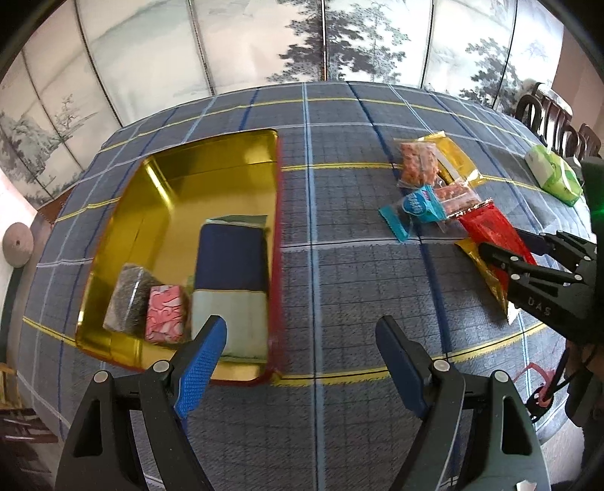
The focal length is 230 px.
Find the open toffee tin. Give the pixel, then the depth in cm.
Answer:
(211, 185), 25.0 cm

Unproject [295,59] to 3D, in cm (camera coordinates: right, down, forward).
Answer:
(-2.4, -77.3, 67.0)

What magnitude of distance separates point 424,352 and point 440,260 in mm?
137

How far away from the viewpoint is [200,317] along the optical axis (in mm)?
141

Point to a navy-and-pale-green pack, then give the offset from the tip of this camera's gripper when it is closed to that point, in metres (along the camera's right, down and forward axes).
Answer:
[230, 272], offset (-0.050, -0.024, 0.032)

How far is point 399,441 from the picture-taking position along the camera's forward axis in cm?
11.3

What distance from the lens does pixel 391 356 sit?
85 mm

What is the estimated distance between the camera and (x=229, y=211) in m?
0.227

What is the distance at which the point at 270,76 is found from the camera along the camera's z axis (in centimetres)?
73.8

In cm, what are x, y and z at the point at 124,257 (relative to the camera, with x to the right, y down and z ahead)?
(-18.7, 0.1, 19.5)

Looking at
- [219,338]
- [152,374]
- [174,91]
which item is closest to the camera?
[152,374]

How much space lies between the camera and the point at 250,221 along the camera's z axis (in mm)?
192

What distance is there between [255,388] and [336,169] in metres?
0.230

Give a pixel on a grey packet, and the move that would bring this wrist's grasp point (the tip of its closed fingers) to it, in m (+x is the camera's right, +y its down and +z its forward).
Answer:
(130, 298), offset (-0.133, -0.002, 0.013)

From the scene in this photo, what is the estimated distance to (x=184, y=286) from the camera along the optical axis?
7.42 inches

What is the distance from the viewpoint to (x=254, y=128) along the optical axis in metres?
0.314

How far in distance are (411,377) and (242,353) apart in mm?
105

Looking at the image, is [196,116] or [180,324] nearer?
[180,324]

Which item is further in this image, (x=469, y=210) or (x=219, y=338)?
(x=469, y=210)

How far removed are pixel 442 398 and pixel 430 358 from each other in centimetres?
2.1

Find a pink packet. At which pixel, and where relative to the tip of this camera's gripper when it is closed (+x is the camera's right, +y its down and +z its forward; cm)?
(165, 319), offset (-9.9, 1.1, 1.5)
